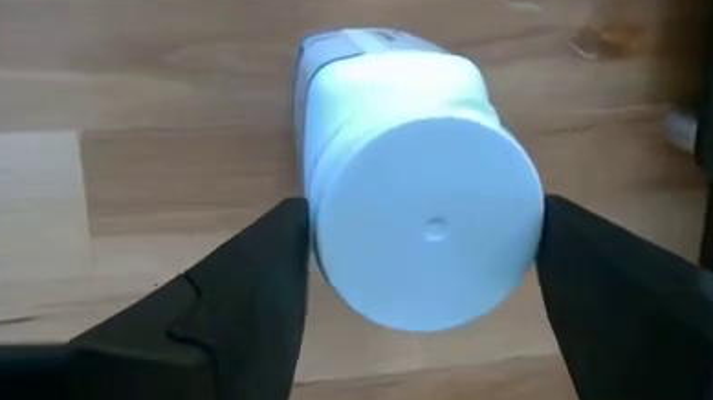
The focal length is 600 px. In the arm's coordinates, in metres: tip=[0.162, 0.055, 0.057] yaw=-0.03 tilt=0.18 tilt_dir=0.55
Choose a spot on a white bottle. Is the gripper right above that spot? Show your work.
White bottle: pixel (422, 184)
Spot straight below the gripper: (431, 218)
Gap right in the picture ≈ -0.005 m
Gap up in the picture ≈ 0.012 m
Picture right, in the arm's axes = (cos(yaw), sin(yaw)) = (cos(-0.03), sin(-0.03)) = (1.000, -0.030)
Picture up, in the arm's axes = (-sin(yaw), cos(yaw)) = (0.030, 1.000)
Move = gap right × picture right + gap up × picture up = -0.005 × (1.000, -0.030) + 0.012 × (0.030, 1.000) = (-0.005, 0.012) m
New position = tip + move = (0.162, 0.055) + (-0.005, 0.012) = (0.157, 0.067) m
Distance to move = √((-0.005)² + 0.012²) = 0.013 m
Lined up (within 0.02 m)? 0.013 < 0.02, so yes
